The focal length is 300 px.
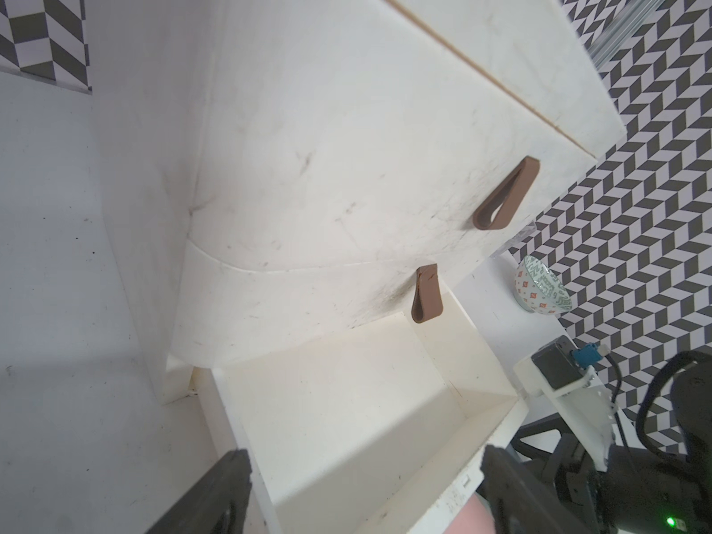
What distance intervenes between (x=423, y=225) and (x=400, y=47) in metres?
0.09

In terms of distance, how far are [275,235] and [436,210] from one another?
7.9 cm

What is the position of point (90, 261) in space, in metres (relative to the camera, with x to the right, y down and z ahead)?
(-0.198, -0.003, 0.222)

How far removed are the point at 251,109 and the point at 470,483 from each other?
226 millimetres

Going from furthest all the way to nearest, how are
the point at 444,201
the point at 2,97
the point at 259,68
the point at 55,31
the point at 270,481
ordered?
the point at 55,31
the point at 2,97
the point at 270,481
the point at 444,201
the point at 259,68

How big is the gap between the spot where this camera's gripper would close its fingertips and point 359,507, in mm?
166

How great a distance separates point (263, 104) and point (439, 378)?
317 mm

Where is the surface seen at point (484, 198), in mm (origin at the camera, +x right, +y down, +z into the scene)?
(68, -33, 160)

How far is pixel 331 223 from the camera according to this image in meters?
0.11

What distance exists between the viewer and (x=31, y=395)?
163 millimetres

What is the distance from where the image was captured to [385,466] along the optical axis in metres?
0.24

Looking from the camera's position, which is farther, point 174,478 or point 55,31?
point 55,31

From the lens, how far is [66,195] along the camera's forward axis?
9.60 inches

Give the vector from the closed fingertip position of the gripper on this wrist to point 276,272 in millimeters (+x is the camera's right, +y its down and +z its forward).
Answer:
(-30, -54, 22)

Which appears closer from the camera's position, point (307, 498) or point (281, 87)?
point (281, 87)

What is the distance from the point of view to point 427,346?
336 mm

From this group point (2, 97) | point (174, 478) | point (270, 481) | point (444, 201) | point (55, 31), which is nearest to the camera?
point (444, 201)

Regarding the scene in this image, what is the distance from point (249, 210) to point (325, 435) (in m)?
0.20

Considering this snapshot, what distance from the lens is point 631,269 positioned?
1.962 feet

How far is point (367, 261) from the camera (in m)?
0.15

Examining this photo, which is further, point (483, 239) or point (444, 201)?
point (483, 239)

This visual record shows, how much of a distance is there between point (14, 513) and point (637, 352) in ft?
2.79

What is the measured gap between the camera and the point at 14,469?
5.67 inches

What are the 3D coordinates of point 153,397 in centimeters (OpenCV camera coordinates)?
(-13.4, 8.1, 19.1)

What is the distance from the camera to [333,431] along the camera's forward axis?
236 mm

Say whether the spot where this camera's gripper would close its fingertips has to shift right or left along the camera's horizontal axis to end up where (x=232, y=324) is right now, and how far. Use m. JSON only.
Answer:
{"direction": "left", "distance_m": 0.054}

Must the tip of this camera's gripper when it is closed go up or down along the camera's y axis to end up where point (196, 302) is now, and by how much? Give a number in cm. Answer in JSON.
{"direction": "up", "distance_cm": 4.3}
